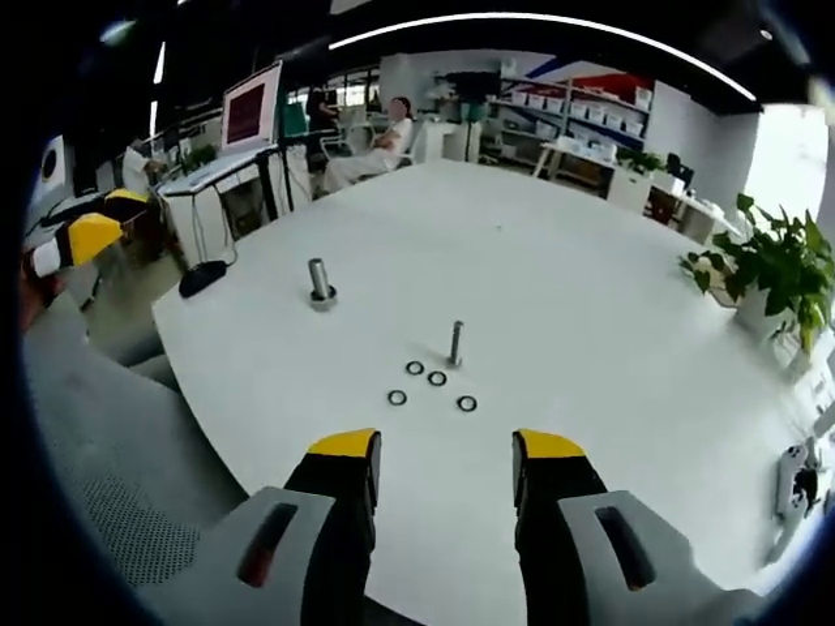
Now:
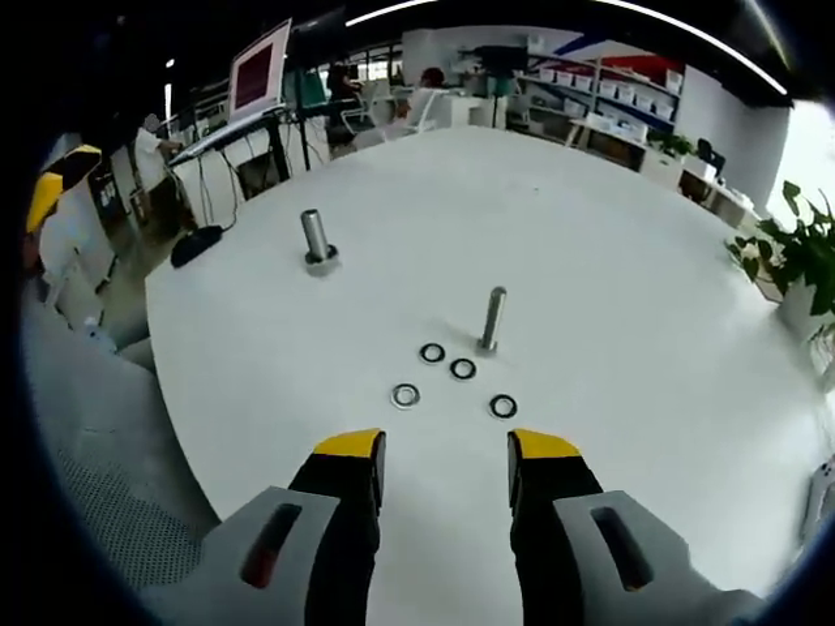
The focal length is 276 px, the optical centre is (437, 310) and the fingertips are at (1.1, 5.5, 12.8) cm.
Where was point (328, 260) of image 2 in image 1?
[329, 298]
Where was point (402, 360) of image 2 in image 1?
[392, 373]
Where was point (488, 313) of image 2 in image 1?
[453, 338]
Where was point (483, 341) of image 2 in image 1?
[451, 358]
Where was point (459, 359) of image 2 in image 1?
[434, 371]
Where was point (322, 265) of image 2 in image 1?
[324, 303]
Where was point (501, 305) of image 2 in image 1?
[461, 334]
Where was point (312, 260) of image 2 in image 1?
[316, 298]
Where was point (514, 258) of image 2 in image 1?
[488, 288]
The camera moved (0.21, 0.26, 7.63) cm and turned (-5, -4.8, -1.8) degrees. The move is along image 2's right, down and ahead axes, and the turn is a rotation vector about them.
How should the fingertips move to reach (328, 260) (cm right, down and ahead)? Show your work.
Match in image 1: (329, 298)
Lens distortion: small
Without the rotation = (329, 298) rotated by (5, 4.8, 1.8) degrees = (355, 271)
Parallax in x = 355 - 328 = 27 px
Pixels from centre = 355 - 437 = -82 px
Depth = (focal length · move right - pixels from centre · move ahead) / parallax = (276 · 0.21 - (-82) · 7.63) / 27 = (57.96 - (-625.66)) / 27 = 683.62 / 27 = 25.3 cm
Right of the camera ≈ -10.7 cm
Down from the camera ≈ -4.9 cm
From the fingertips = (right, down, depth) - fingertips = (-10.7, -4.9, 25.3) - (1.1, 5.5, 12.8) = (-11.8, -10.4, 12.5) cm
Between the fingers? no
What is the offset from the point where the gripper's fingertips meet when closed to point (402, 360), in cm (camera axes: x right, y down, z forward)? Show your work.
Match in image 1: (392, 373)
Lens distortion: too large to triangulate
Depth by eye ≈ 19.5 cm
Right of the camera = (x - centre x) · depth / focal length = (402 - 437) · 19.5 / 276 = -2.5 cm
Down from the camera = (y - centre y) · depth / focal length = (360 - 310) · 19.5 / 276 = 3.5 cm
From the fingertips = (right, down, depth) - fingertips = (-2.5, 3.5, 19.5) - (1.1, 5.5, 12.8) = (-3.6, -2.0, 6.7) cm
Between the fingers? no
